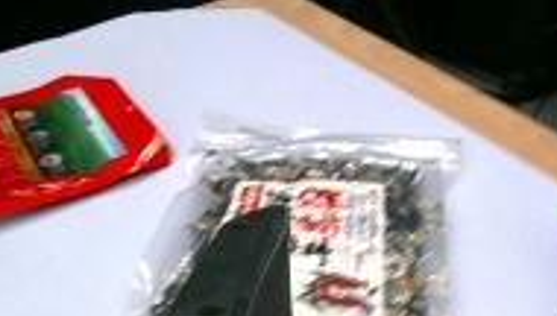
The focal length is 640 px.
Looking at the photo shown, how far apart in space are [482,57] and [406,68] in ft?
4.13

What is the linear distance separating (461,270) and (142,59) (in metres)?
0.37

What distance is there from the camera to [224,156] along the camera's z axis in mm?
462

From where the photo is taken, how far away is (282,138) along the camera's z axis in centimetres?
48.2

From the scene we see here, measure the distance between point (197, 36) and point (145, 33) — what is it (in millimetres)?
53

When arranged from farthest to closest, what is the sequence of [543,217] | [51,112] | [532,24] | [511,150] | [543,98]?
[543,98] > [532,24] > [51,112] > [511,150] > [543,217]

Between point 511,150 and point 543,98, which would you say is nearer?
point 511,150

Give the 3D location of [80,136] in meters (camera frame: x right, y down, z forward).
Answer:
(-0.145, -0.015, 0.506)

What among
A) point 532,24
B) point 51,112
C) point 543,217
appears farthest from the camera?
point 532,24

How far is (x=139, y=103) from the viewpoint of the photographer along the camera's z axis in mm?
550

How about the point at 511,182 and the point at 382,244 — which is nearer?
the point at 382,244

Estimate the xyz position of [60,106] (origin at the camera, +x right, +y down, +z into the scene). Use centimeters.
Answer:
(-17.0, -3.9, 54.1)

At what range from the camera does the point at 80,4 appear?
1.17m

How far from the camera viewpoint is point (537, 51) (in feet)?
5.36

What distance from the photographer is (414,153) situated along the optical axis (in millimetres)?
451

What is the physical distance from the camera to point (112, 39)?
0.65 m

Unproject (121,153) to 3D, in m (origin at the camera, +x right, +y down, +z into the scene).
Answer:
(-0.110, -0.002, 0.482)

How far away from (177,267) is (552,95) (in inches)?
64.44

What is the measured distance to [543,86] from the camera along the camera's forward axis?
5.797 ft

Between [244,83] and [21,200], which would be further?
[244,83]

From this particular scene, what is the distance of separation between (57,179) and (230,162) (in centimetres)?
11.7

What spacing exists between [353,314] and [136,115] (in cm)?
26.2

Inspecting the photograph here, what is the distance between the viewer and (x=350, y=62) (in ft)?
1.92
